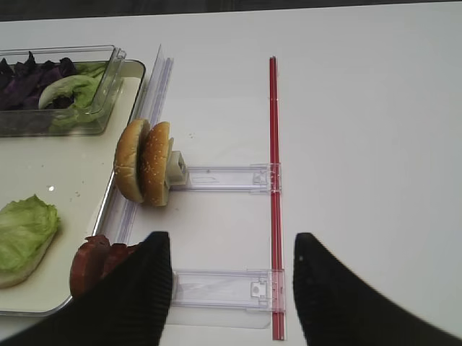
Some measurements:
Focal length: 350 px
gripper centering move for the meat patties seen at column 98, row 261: 4.5 inches to the left, then 4.6 inches down
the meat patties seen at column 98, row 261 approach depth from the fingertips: 6.0 inches
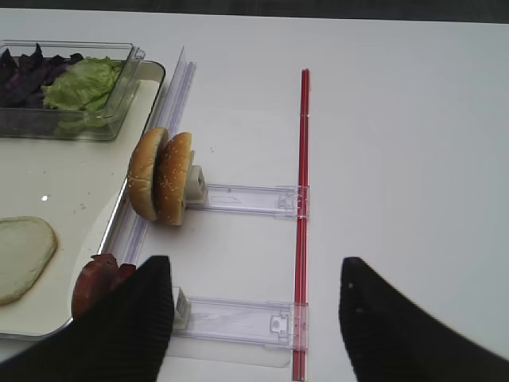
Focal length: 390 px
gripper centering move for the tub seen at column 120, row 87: 6.4 inches to the left, then 0.1 inches up
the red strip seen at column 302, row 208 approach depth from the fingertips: 10.5 inches
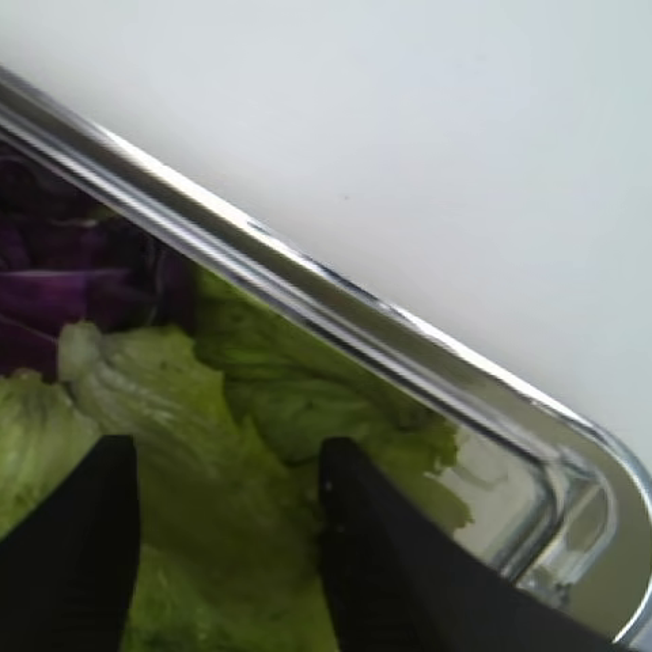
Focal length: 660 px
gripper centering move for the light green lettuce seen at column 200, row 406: 0.2 inches to the left, then 0.5 inches up
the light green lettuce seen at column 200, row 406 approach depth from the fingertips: 0.4 inches
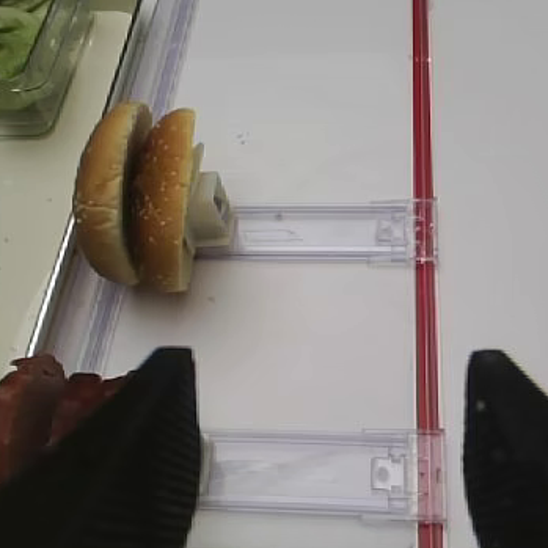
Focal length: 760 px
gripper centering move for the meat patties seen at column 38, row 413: 4.5 inches to the left, then 4.6 inches down
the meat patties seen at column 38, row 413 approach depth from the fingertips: 6.0 inches
